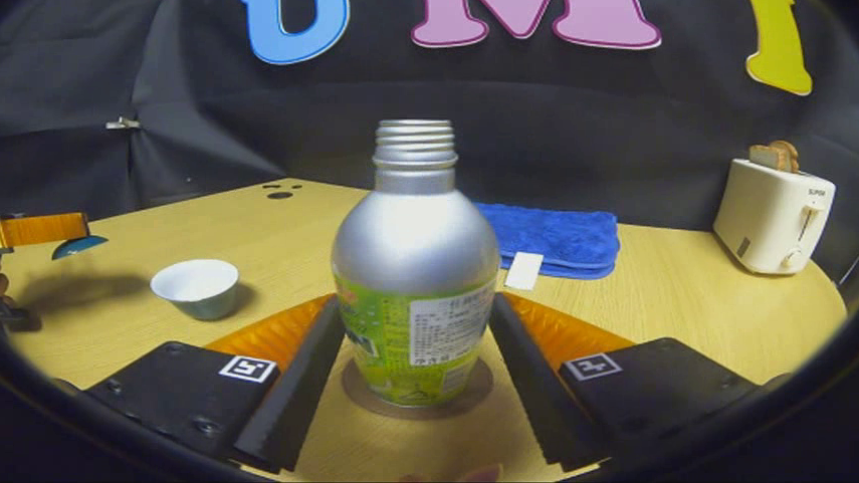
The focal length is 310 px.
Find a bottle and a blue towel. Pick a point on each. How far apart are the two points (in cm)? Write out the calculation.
Bottle: pixel (417, 247), depth ≈ 10.0 cm
Blue towel: pixel (564, 234), depth ≈ 34.9 cm
Gap in the image plane ≈ 18.9 cm
Depth gap = 34.9 − 10.0 = 24.9 cm
Straight-line distance = √(gap in the image plane² + depth gap²) = √(18.9² + 24.9²) = 31.3 cm
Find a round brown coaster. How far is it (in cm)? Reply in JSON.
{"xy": [359, 393], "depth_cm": 14.9}
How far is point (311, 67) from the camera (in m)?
0.506
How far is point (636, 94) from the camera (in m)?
0.304
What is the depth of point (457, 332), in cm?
10.8
